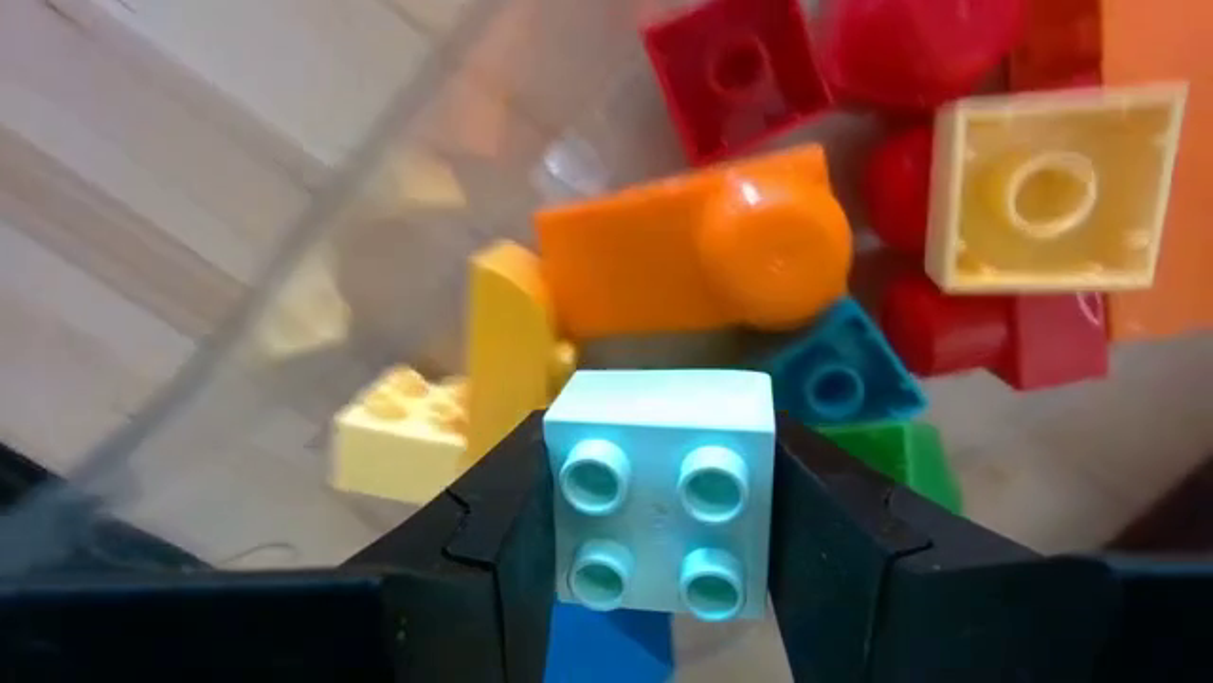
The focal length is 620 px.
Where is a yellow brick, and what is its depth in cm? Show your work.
Position in the image: (402, 425)
Edge pixels: (334, 423), (464, 444)
Span in the image = sqrt((464 - 334)**2 + (444 - 423)**2) = 132 px
True span ~ 3.3 cm
Distance from the camera = focal length * true span / span in the image = 620 * 3.3 / 132 = 15.5 cm
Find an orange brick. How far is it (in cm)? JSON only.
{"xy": [713, 249], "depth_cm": 11.4}
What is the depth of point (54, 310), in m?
0.18
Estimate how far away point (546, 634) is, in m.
0.09
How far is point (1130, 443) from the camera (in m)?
0.17
